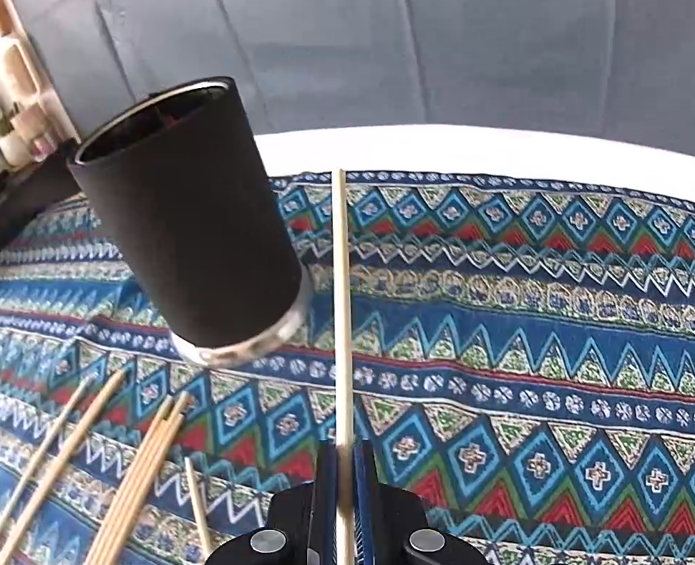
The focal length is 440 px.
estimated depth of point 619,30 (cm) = 31.9
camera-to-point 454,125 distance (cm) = 47.2
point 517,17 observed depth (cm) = 35.5
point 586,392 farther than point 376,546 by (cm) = 15.3
